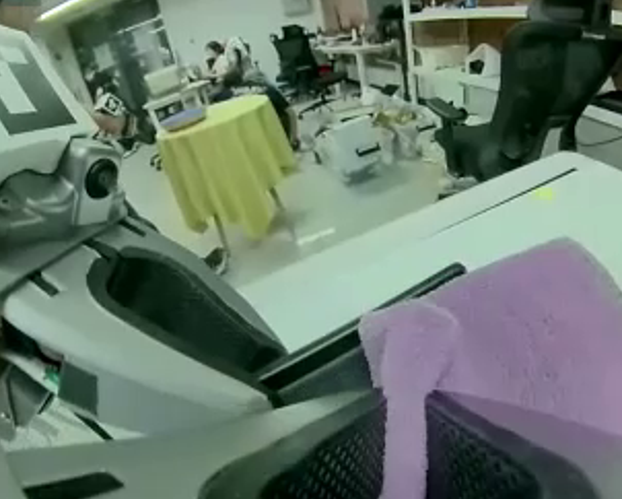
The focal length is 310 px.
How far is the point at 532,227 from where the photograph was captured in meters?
0.263

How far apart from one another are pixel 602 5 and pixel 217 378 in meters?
1.133

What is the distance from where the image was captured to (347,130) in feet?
6.388

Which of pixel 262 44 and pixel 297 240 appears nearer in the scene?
pixel 297 240

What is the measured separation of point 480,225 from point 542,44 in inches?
30.92

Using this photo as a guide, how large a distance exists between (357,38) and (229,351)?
15.058 feet

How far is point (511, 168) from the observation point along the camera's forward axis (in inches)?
38.96

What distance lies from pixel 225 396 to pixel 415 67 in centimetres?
290.1

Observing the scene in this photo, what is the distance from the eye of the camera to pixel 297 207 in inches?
86.34

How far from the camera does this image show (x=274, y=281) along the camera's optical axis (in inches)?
12.74

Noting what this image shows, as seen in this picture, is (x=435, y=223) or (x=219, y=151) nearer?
(x=435, y=223)

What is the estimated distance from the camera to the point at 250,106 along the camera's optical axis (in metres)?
1.528

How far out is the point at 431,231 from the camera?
1.009 feet

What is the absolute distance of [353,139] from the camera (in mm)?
1984

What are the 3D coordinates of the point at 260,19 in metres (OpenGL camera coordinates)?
(-1.146, 4.121, -5.066)

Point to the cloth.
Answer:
[540,333]

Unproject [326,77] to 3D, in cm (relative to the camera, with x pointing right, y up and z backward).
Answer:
(10.5, 216.1, -366.6)

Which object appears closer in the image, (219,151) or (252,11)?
(219,151)
